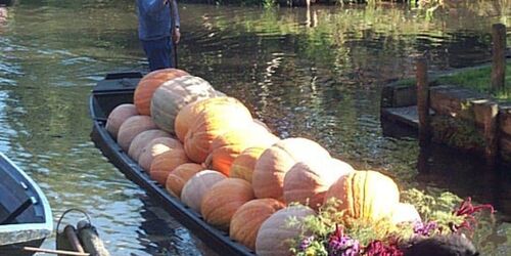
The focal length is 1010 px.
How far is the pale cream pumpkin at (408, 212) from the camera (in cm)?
740.6
